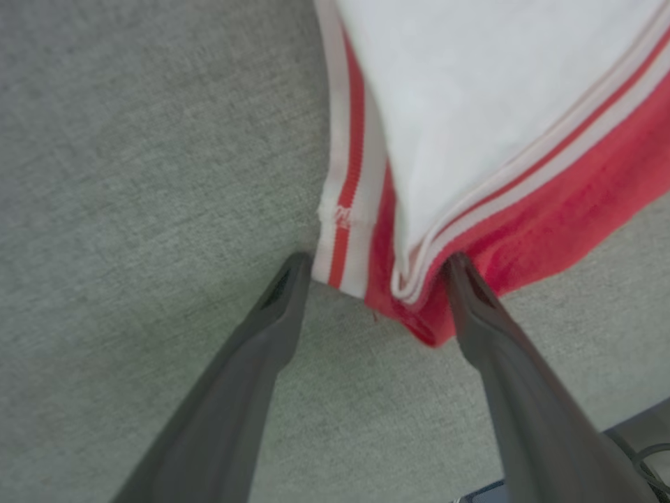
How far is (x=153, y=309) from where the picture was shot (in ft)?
0.325

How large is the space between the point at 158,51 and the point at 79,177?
0.036 meters

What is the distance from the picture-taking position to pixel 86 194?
8.7cm

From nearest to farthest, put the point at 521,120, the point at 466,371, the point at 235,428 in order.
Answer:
the point at 235,428 → the point at 521,120 → the point at 466,371

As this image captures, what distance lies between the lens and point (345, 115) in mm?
82

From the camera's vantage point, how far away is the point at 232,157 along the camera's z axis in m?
0.086

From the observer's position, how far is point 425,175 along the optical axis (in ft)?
0.287

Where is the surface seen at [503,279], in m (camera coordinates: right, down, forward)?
(0.054, 0.009, 0.104)

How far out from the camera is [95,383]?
10.6 centimetres

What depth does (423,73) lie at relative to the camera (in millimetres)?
80

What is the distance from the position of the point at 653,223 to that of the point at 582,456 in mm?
93

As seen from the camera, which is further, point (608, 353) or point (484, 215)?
point (608, 353)

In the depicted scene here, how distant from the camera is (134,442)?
116mm

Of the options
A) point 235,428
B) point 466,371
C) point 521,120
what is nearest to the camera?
point 235,428

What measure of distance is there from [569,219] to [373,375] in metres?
0.080

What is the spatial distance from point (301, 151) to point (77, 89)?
5.2 cm

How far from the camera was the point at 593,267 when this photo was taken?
10.6 centimetres

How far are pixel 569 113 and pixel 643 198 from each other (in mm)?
40

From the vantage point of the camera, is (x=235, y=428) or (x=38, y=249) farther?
(x=38, y=249)

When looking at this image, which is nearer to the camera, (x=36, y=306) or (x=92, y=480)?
(x=36, y=306)

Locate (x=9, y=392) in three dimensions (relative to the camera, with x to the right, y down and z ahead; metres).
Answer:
(-0.097, 0.042, 0.106)

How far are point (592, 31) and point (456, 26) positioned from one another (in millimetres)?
37

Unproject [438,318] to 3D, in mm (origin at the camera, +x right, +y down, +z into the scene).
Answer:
(32, 21, 104)
